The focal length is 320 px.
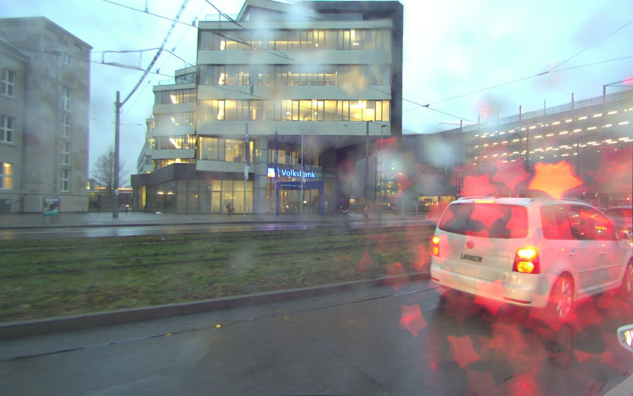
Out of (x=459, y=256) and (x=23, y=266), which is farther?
(x=23, y=266)

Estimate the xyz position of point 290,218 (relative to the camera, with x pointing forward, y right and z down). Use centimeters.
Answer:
(2283, -198, 124)

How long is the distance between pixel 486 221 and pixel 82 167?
3627 centimetres

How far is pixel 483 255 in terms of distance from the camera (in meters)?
4.40

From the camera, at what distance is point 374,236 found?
13.1 m

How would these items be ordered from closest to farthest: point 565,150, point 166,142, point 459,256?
point 459,256, point 166,142, point 565,150

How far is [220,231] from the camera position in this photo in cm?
1418

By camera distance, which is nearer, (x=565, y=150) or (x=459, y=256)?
(x=459, y=256)

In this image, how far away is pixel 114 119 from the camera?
2359cm

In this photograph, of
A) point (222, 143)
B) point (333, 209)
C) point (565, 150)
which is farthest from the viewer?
point (565, 150)

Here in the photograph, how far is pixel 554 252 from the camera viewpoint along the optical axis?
422 cm

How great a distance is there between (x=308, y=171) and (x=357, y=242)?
100ft

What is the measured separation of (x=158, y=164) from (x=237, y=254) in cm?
5387

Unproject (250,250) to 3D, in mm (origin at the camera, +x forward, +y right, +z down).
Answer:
(8649, -1833, 1292)

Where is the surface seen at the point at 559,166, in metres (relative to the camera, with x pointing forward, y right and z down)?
(71.66, 53.07, -7.24)

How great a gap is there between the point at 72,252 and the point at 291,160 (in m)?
43.1

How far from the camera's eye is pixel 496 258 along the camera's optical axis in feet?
14.1

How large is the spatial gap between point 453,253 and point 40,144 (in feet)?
109

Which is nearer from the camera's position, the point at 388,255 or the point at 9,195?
the point at 388,255

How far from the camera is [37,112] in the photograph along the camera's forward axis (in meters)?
26.6

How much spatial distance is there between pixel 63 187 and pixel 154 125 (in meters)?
27.9

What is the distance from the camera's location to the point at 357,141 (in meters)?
38.9

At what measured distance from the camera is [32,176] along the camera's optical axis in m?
26.5
